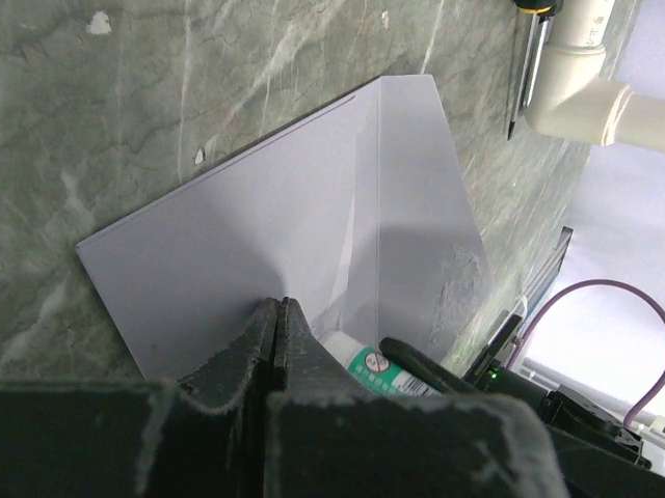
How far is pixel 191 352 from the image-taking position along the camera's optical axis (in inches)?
5.03

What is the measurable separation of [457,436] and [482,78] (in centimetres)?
21.9

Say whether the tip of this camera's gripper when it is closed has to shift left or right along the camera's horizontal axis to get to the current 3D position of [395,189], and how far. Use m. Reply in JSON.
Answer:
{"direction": "right", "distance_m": 0.043}

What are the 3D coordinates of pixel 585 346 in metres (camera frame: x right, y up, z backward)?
(0.401, -0.155, -0.741)

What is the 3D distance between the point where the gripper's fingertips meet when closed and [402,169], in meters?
0.076

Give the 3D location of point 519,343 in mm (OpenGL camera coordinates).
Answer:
(256, -131, -636)

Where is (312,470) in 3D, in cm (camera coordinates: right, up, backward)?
(-0.1, -1.5, -3.0)

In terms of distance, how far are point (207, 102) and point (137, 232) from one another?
0.112 feet

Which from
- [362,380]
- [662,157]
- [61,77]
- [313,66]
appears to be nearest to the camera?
[61,77]

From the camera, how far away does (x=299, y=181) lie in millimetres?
138

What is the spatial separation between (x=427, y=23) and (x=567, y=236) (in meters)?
0.581

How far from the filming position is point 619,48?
448mm

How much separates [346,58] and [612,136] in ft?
0.617

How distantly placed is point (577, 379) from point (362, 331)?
719 mm

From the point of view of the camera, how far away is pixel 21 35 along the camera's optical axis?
6.9cm

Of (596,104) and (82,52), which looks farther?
(596,104)

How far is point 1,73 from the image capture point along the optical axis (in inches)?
2.71

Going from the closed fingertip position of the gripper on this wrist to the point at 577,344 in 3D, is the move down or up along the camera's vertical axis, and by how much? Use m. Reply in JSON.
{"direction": "down", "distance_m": 0.137}

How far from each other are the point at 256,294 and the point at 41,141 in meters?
0.078

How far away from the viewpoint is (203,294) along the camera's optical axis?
0.403 feet

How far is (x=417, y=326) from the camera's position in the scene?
0.807 ft

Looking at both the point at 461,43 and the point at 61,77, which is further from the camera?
the point at 461,43

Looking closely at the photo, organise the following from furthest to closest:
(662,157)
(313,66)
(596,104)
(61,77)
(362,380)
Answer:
1. (662,157)
2. (596,104)
3. (362,380)
4. (313,66)
5. (61,77)

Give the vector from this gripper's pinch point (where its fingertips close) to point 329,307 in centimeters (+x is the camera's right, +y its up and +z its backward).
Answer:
(1.6, -0.5, -3.1)

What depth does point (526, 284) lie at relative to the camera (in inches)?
21.16

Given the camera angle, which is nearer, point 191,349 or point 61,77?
point 61,77

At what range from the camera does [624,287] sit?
653 mm
